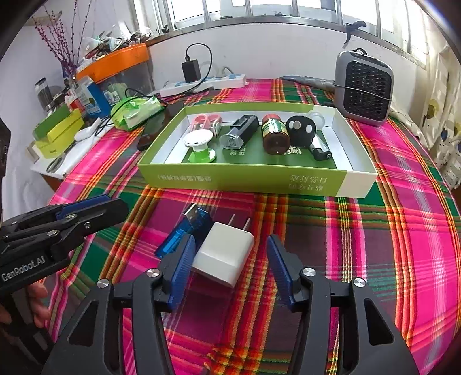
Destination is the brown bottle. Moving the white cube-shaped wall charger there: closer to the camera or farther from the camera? Farther.
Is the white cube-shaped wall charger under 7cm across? Yes.
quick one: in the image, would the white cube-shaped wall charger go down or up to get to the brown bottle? Up.
